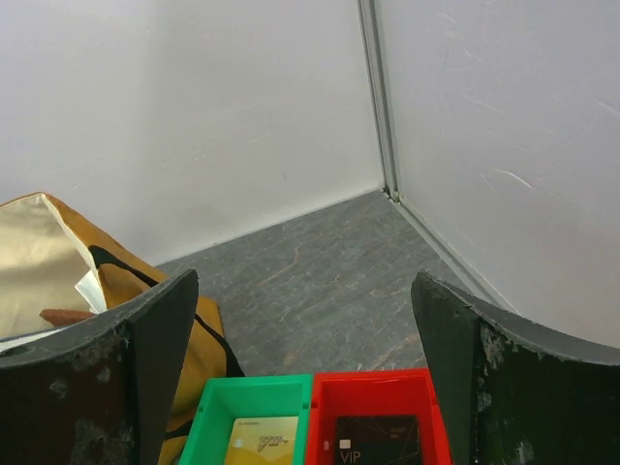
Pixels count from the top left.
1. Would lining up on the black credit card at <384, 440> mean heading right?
Yes.
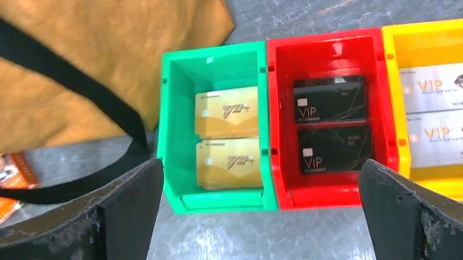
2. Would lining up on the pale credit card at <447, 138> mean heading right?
Yes.
